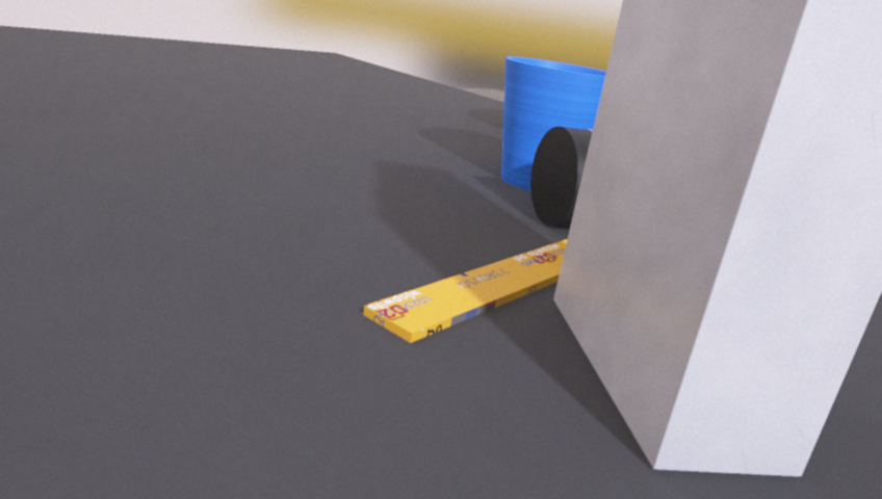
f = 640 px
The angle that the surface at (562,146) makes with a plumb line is 0°.
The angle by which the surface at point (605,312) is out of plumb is 0°.
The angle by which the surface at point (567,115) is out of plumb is 8°.
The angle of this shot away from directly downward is 69°.
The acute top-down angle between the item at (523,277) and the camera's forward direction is 38°.
